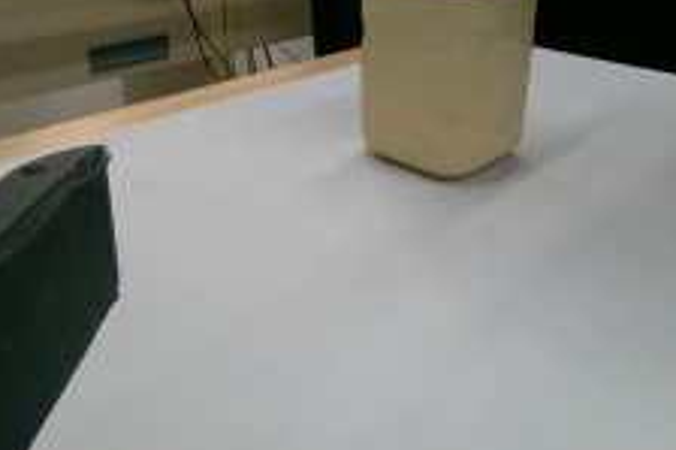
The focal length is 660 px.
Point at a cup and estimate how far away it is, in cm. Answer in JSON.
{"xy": [448, 49], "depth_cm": 34.6}
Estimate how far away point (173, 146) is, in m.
0.428
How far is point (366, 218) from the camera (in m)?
0.336
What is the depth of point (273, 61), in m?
1.913
